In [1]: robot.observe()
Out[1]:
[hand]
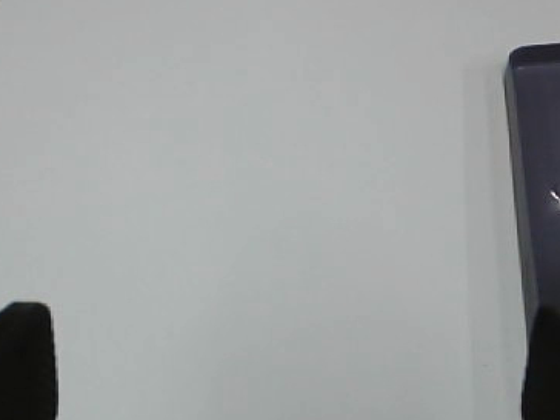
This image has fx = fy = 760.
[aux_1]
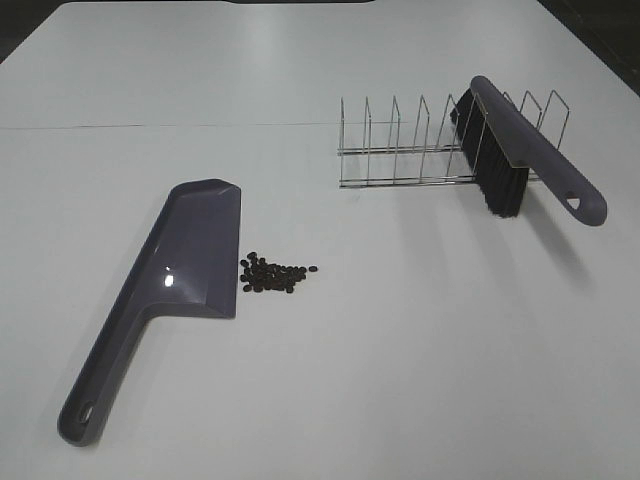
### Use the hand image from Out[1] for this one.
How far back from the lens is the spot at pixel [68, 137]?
~48.5 centimeters.

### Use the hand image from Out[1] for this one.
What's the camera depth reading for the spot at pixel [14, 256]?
~42.9 centimeters.

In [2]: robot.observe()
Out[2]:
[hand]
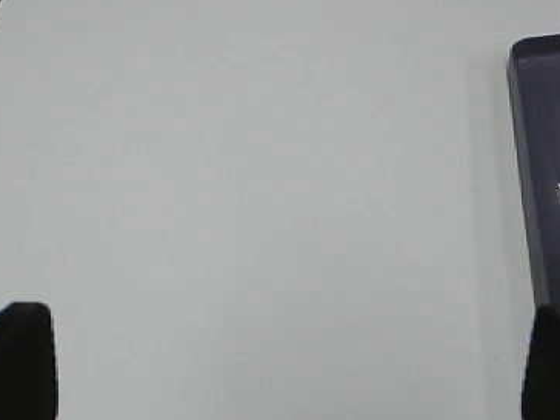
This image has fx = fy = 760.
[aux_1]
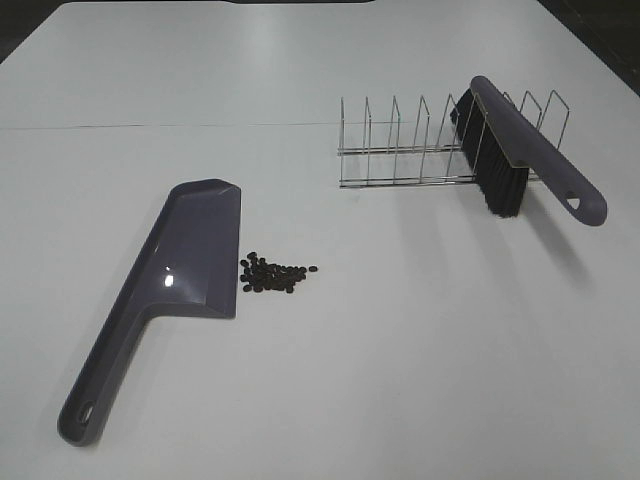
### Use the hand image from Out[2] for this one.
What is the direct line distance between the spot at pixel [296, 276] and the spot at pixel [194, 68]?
~18.6 centimeters.

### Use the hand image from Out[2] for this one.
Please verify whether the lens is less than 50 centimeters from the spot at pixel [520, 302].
Yep.

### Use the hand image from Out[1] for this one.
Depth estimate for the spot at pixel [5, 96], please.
~50.6 centimeters.

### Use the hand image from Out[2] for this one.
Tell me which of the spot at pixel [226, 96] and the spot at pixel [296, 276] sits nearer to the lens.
The spot at pixel [296, 276].

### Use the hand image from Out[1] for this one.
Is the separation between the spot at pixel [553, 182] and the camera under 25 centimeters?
Nope.

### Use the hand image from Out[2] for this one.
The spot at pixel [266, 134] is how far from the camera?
~49.2 centimeters.

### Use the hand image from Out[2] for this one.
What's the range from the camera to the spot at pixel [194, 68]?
~53.1 centimeters.

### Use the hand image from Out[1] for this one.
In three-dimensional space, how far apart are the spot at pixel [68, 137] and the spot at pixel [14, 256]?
~9.2 centimeters.

